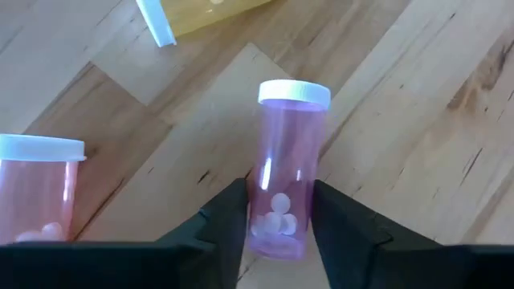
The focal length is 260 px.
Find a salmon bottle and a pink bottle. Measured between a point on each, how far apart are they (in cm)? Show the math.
Salmon bottle: pixel (36, 193), depth ≈ 8.7 cm
Pink bottle: pixel (283, 168), depth ≈ 8.9 cm
Difference in the image plane ≈ 8.4 cm
Depth difference = 8.9 − 8.7 = 0.2 cm
Total distance = √(difference in the image plane² + depth difference²) = √(8.4² + 0.2²) = 8.4 cm
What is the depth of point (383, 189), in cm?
11.3
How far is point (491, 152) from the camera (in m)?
0.118
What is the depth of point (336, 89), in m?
0.112
